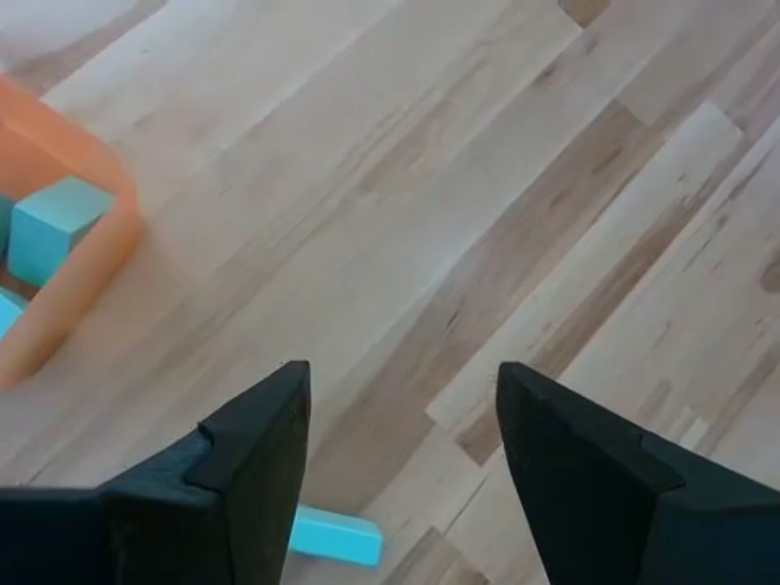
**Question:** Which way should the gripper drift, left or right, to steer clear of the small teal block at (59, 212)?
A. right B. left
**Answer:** A

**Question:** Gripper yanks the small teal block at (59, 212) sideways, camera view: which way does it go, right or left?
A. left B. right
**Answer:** B

